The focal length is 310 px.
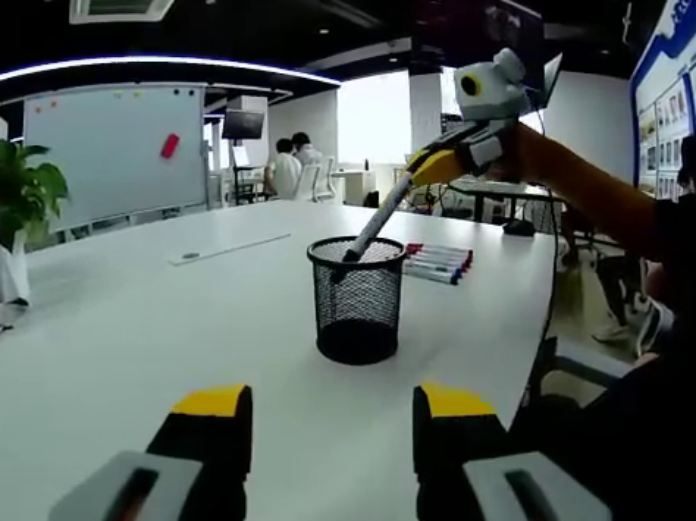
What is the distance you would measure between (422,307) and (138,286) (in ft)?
1.45

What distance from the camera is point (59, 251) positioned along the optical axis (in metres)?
0.63

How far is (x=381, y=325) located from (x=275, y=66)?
5.20 m

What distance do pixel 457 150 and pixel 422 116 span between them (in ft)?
16.83

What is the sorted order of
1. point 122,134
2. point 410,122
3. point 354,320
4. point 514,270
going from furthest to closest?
point 410,122 → point 122,134 → point 514,270 → point 354,320

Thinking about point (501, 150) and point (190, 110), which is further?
point (190, 110)

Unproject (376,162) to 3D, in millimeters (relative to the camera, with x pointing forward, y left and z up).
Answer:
(5449, -539, 1784)

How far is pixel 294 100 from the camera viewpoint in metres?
6.17

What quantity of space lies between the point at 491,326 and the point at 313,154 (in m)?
3.77

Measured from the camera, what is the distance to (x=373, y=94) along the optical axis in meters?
5.17

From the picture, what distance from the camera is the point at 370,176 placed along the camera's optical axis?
489.7 centimetres

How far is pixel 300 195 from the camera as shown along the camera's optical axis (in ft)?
11.12

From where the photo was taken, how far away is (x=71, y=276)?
0.45 metres

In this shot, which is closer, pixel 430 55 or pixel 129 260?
pixel 129 260

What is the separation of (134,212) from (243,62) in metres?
3.87

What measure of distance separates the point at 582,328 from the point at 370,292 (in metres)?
2.10

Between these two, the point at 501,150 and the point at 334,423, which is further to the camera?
the point at 501,150

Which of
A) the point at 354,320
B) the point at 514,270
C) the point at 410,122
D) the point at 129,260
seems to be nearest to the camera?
the point at 354,320

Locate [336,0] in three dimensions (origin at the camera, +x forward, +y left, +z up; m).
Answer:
(2.674, 0.056, 3.016)

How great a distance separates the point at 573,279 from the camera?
2.38m

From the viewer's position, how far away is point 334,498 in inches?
5.67

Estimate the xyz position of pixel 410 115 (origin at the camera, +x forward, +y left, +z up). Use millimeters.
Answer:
(4818, -1101, 2461)

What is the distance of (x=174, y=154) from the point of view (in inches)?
47.65
